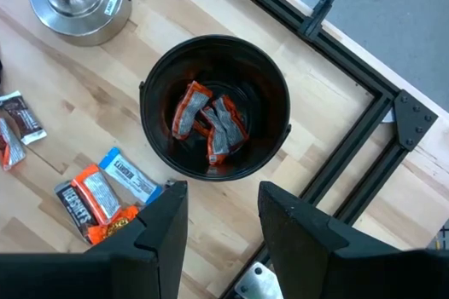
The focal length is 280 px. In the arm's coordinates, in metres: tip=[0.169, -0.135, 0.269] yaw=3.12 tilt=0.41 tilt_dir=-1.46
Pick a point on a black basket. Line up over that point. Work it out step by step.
Black basket: at (253, 79)
Going straight down, the gripper lands at: (225, 176)
Gap right in the picture ≈ 0.034 m
Gap up in the picture ≈ 0.117 m
Picture right, in the arm's axes = (cos(yaw), sin(yaw)) = (cos(3.12), sin(3.12)) = (-1.000, 0.022)
Picture up, in the arm's axes = (-sin(yaw), cos(yaw)) = (-0.022, -1.000)
Move = gap right · picture right + gap up · picture up = 0.034 · (-1.000, 0.022) + 0.117 · (-0.022, -1.000) = (-0.037, -0.116) m
Goal = tip + move = (0.169, -0.135) + (-0.037, -0.116) = (0.132, -0.251) m
Length of the move = √((-0.037)² + (-0.116)²) = 0.122 m
Lined up before the move (within 0.02 m)? 0.122 ≥ 0.02, so no
